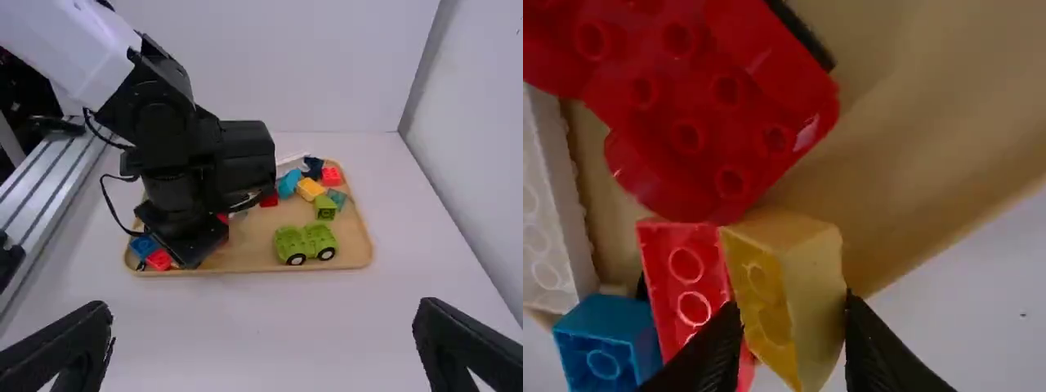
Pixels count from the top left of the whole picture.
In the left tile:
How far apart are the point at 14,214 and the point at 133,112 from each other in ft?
1.353

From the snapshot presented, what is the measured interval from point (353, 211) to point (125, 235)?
390 mm

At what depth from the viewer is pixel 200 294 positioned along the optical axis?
445mm

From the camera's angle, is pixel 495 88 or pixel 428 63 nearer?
pixel 495 88

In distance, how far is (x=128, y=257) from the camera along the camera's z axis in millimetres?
481

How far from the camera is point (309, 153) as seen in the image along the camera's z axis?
0.645 metres

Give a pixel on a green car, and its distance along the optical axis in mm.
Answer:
[306, 242], 484 mm

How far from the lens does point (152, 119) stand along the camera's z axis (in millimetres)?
236

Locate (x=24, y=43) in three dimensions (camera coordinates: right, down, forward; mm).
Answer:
(-145, -95, 192)

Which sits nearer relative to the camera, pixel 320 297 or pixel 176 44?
pixel 320 297

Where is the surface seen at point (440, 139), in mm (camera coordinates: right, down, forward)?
(363, -123, 647)

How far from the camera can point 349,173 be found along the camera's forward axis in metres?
0.661

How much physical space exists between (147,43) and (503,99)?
20.44 inches

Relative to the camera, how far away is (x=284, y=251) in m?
0.472

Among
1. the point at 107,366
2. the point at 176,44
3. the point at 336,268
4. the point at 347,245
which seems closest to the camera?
the point at 107,366

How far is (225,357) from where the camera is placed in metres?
0.383

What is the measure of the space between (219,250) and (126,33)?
1.107 feet

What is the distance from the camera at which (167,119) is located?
23.9cm
